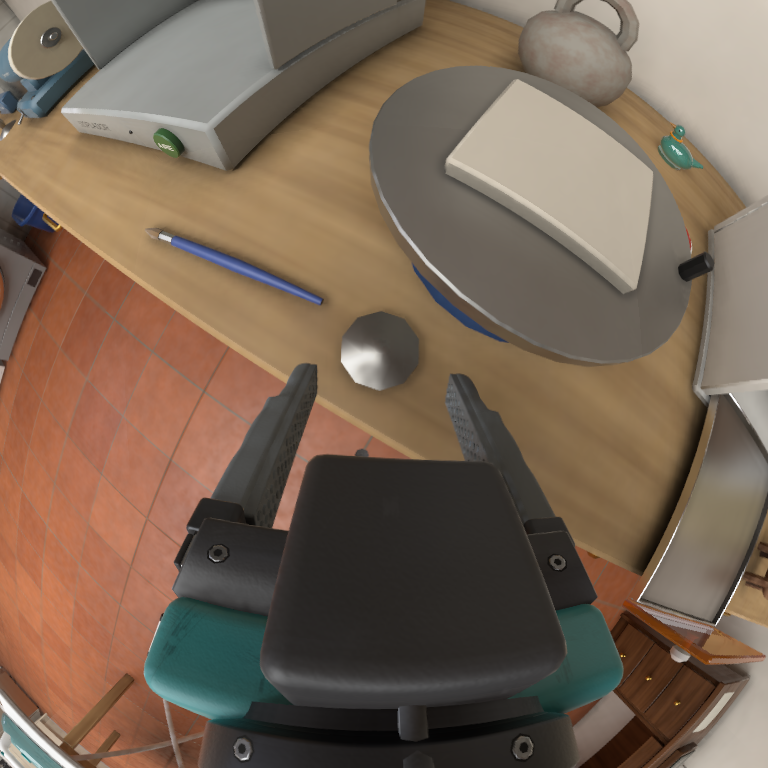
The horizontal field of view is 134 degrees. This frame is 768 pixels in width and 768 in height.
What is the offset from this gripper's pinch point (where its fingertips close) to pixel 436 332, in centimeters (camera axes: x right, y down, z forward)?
(3.6, -3.4, 4.7)

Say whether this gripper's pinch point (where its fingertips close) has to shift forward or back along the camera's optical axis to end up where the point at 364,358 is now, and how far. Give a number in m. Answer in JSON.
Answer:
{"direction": "forward", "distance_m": 0.035}

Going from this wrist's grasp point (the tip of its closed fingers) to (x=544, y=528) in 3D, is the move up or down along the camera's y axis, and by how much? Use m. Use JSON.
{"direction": "down", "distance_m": 0.038}

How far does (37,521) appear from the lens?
3.126 feet

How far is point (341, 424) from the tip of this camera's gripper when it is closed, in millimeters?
930

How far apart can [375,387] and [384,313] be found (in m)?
0.049

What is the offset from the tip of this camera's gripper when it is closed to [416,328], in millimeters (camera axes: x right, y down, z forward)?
(22, -36, 47)

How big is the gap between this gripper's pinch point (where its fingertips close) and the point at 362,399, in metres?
0.045

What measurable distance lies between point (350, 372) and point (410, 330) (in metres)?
0.047

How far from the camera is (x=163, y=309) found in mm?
1084

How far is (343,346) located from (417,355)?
48 millimetres

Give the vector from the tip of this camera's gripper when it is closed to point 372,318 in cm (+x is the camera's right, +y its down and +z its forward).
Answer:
(-0.7, -4.2, 4.0)

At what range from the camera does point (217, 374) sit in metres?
1.073

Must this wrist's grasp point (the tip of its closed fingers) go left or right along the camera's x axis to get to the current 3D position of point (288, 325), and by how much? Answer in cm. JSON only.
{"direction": "left", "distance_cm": 6.3}

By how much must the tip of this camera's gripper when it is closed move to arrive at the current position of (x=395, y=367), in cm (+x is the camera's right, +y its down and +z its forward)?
(0.8, -1.0, 3.6)

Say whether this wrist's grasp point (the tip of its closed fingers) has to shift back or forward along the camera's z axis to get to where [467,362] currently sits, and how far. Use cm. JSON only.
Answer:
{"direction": "forward", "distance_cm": 4.6}

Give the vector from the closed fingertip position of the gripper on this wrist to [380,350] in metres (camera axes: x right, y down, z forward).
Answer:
(-0.002, -0.020, 0.032)

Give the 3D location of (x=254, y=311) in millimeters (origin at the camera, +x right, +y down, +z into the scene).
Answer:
(-89, -50, 212)

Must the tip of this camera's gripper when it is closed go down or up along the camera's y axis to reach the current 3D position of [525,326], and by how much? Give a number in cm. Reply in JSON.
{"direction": "up", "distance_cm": 2.4}

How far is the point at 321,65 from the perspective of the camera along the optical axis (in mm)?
201
